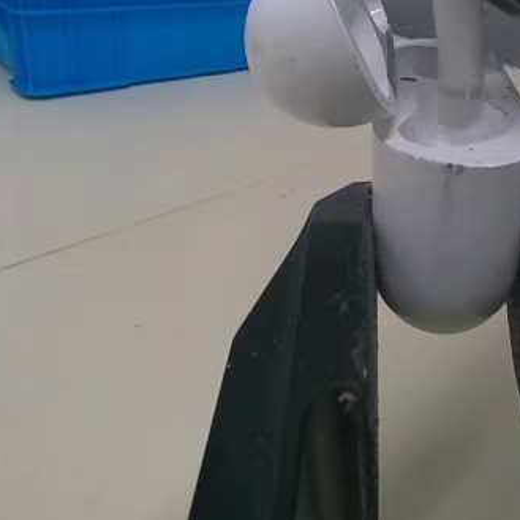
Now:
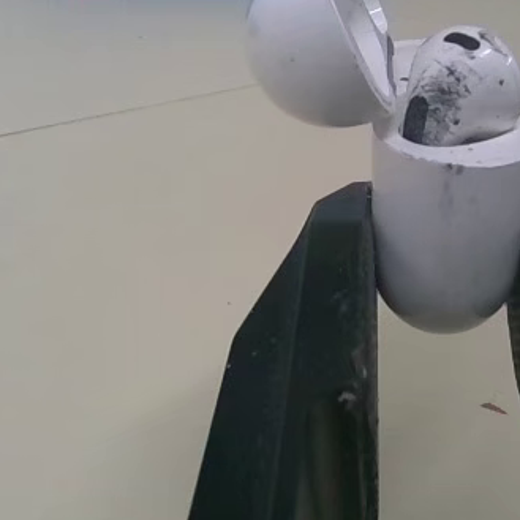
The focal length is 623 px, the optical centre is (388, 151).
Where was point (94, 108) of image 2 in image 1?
[53, 232]
